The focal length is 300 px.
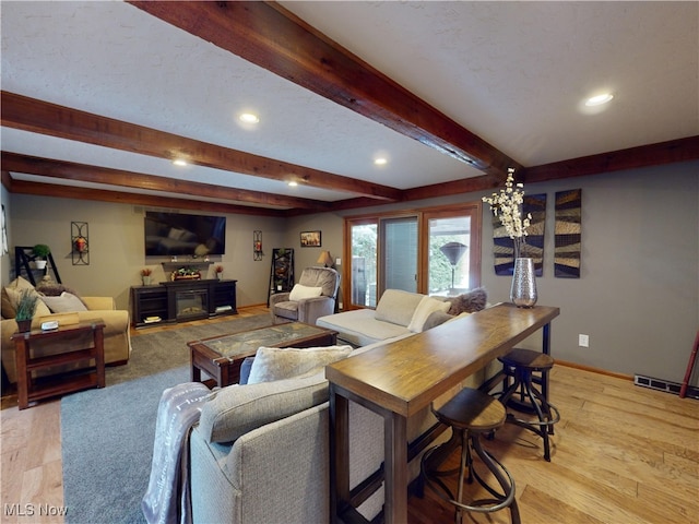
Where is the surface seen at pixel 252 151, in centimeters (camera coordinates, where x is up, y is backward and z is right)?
(114, -304, -99)

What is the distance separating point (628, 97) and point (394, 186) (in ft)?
9.70

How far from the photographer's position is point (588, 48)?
142 cm

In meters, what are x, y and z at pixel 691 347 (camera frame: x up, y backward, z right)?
(-0.79, -2.74, 3.17)

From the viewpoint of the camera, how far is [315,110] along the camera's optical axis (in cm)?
210

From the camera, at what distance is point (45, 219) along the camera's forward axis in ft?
14.8

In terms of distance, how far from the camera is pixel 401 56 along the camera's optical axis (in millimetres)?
1501

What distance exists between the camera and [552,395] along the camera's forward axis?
2.76m

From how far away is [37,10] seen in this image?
1.19m

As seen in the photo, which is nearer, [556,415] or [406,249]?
[556,415]

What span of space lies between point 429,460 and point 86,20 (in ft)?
8.25

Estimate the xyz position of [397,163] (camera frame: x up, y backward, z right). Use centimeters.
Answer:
(114, -340, 55)

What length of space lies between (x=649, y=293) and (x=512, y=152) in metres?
1.94

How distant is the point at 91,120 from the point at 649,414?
4.91 metres

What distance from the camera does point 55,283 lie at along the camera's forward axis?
4363 millimetres

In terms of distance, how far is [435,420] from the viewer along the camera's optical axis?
185cm

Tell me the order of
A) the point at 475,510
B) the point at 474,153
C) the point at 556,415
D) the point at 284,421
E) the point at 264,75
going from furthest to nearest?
the point at 474,153 > the point at 556,415 > the point at 264,75 > the point at 475,510 > the point at 284,421

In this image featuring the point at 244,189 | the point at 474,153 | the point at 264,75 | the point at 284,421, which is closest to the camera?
the point at 284,421

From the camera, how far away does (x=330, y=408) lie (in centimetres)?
111

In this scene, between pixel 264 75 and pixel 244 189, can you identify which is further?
pixel 244 189

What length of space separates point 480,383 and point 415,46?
225 cm

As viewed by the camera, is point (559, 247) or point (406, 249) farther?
point (406, 249)

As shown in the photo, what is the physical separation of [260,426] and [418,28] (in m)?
1.74
